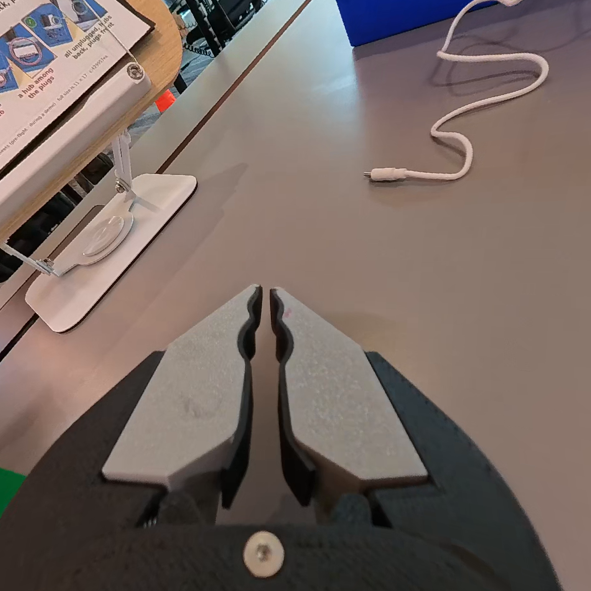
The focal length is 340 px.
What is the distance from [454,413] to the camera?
5.82 inches

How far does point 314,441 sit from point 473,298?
0.140m

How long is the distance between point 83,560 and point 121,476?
0.63 inches

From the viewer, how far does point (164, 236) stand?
1.141ft

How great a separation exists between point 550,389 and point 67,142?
322 millimetres

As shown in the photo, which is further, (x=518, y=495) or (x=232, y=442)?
(x=518, y=495)

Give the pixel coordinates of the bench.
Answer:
(431, 309)

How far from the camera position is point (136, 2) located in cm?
29.0

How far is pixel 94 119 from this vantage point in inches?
9.89

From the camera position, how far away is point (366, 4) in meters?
0.383

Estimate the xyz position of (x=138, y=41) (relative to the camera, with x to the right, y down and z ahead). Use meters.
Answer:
(-0.131, -0.207, 0.282)

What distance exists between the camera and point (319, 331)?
103 millimetres

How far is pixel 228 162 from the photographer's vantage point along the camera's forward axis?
1.262 feet

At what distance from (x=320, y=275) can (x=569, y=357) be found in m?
0.131

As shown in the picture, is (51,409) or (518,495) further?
(51,409)

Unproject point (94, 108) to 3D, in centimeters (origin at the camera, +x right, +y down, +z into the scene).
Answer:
(-15.2, -13.9, 25.1)

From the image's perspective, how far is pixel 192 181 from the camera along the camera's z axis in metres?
0.386

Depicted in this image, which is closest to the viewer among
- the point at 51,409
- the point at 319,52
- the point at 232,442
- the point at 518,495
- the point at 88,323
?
the point at 232,442
